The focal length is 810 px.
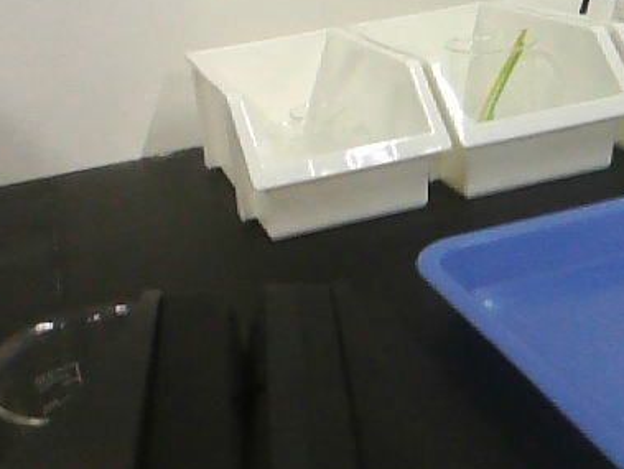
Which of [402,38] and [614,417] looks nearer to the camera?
[614,417]

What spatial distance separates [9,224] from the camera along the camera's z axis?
697mm

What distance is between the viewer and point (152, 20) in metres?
0.78

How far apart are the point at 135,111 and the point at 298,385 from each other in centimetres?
75.2

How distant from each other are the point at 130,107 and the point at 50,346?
50.2cm

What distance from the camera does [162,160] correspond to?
811mm

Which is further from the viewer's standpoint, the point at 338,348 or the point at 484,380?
the point at 484,380

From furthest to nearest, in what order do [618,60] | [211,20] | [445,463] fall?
[211,20] → [618,60] → [445,463]

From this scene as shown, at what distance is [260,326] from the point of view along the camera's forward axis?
10.2 centimetres

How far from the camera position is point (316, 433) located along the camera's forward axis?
0.08 m

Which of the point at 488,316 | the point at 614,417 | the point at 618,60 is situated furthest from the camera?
the point at 618,60

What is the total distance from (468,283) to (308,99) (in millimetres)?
334

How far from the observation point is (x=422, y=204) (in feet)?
2.11

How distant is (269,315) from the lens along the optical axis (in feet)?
0.34

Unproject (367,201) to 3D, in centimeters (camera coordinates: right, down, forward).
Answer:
(4.3, -2.5, 62.2)

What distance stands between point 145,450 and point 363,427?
2.2 centimetres

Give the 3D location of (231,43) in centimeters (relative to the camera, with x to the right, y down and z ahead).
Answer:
(-8.1, -19.5, 81.2)

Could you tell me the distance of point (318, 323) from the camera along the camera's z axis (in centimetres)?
10.3

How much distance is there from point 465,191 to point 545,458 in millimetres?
290

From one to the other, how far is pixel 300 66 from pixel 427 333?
14.63 inches

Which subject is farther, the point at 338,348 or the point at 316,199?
the point at 316,199

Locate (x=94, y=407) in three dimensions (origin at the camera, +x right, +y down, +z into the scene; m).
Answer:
(-0.023, 0.018, 0.087)

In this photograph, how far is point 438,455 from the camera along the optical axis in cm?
8.3
